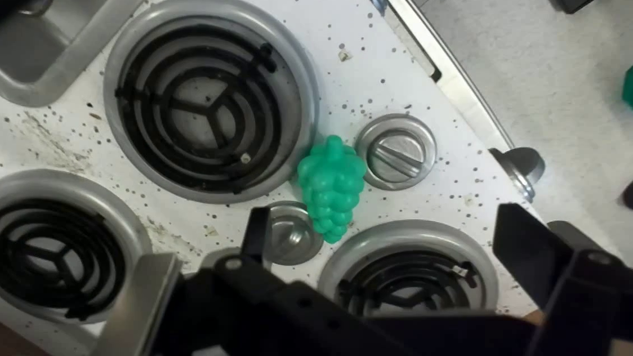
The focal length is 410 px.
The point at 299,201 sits 11.7 in from the camera.
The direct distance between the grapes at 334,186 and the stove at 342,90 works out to 2.4 in.
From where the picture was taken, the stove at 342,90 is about 10.3 in away.
